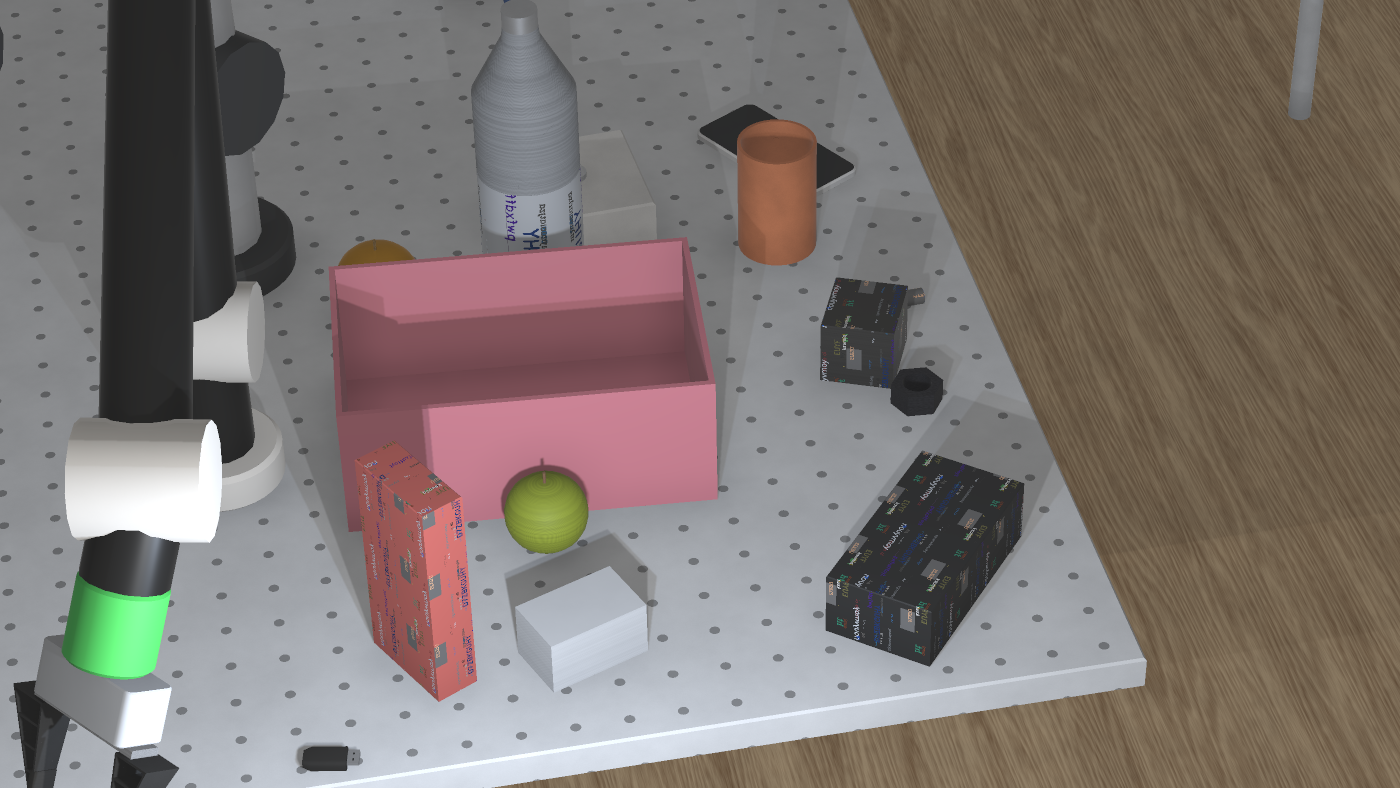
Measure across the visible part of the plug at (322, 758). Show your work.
Real size ≈ 4.2 cm
Endpoints: (302, 758), (359, 758)
Size in pixels = 359 − 302 = 57 px
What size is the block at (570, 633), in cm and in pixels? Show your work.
Real size ≈ 10.3 cm
Endpoints: (521, 655), (642, 601)
Size in pixels = √((642 − 521)² + (655 − 601)²) = 133 px
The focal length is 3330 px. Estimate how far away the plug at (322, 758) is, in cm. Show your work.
Depth = focal length × real size ÷ size in pixels = 3330 × 4.2 ÷ 57 = 245.4 cm
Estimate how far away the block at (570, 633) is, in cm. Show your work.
Depth = focal length × real size ÷ size in pixels = 3330 × 10.3 ÷ 133 = 257.9 cm
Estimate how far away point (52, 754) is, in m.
2.264
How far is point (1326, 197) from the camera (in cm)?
406.8
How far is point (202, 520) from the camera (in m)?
2.154
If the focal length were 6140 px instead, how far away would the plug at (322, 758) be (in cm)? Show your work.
Depth = focal length × real size ÷ size in pixels = 6140 × 4.2 ÷ 57 = 452.4 cm
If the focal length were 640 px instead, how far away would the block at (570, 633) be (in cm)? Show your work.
Depth = focal length × real size ÷ size in pixels = 640 × 10.3 ÷ 133 = 49.6 cm
